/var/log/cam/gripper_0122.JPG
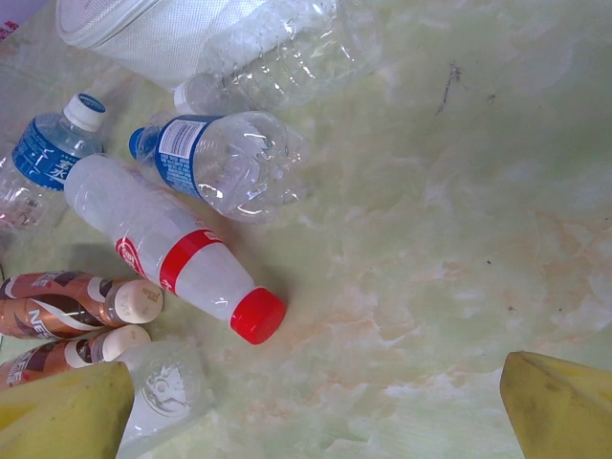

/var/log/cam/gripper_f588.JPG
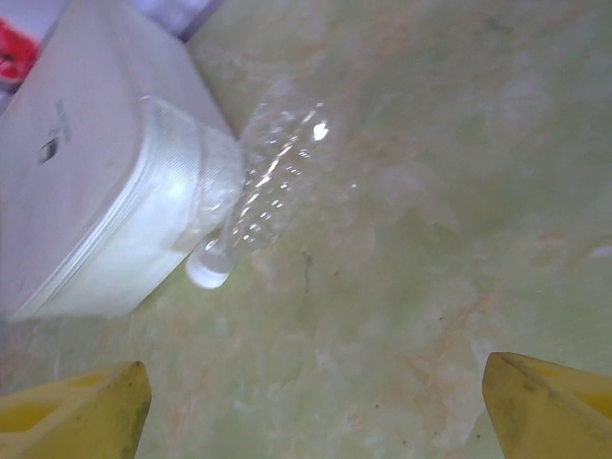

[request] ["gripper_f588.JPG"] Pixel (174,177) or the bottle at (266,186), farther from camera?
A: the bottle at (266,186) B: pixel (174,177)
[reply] A: the bottle at (266,186)
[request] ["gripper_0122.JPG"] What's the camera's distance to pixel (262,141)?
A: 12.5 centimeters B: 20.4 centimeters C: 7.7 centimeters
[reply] B: 20.4 centimeters
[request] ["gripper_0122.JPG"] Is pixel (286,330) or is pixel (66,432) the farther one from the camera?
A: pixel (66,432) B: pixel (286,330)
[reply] B: pixel (286,330)
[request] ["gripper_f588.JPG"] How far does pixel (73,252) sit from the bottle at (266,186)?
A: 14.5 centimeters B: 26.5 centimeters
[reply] A: 14.5 centimeters
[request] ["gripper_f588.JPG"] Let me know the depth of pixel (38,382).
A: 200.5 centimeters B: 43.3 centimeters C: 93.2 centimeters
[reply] B: 43.3 centimeters
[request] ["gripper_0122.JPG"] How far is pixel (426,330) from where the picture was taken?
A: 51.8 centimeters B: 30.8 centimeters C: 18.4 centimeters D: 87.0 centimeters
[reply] C: 18.4 centimeters
